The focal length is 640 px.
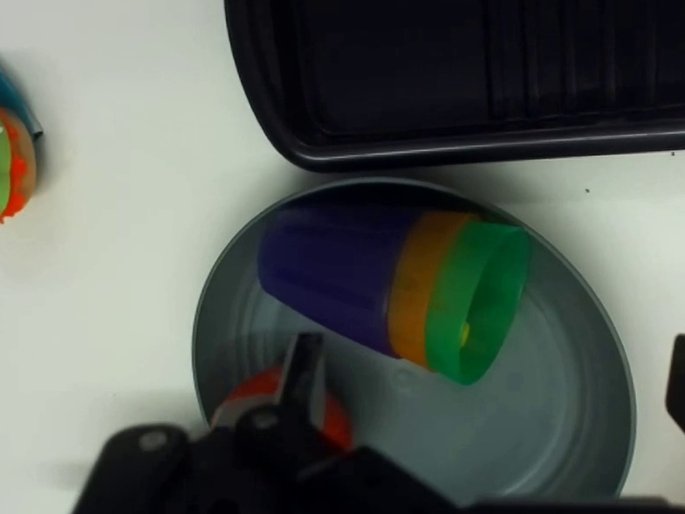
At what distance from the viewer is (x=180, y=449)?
108 mm

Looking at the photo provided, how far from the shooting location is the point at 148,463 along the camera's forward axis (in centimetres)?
10.3

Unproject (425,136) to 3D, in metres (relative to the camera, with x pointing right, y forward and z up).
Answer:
(0.041, 0.316, 0.059)

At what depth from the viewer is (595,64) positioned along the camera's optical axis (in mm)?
294

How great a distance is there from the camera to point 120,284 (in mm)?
449

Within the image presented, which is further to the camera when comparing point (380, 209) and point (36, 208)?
point (36, 208)

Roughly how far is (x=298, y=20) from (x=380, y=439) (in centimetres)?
24.6

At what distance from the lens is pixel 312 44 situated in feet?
1.128

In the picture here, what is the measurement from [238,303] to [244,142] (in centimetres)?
9.6

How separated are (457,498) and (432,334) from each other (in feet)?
0.497

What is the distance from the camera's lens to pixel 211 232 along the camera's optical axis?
40.9 centimetres

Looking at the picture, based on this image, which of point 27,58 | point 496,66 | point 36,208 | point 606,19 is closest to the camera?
point 606,19

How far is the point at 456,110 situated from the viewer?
0.323m

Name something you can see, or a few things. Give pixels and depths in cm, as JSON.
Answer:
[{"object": "plate", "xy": [508, 446], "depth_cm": 35.9}]

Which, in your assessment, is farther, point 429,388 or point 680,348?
point 429,388

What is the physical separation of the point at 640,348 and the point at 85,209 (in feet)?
1.164

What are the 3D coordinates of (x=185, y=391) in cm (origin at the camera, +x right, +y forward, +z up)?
(-11.1, 45.7, -9.5)

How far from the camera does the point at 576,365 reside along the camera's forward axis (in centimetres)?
32.7
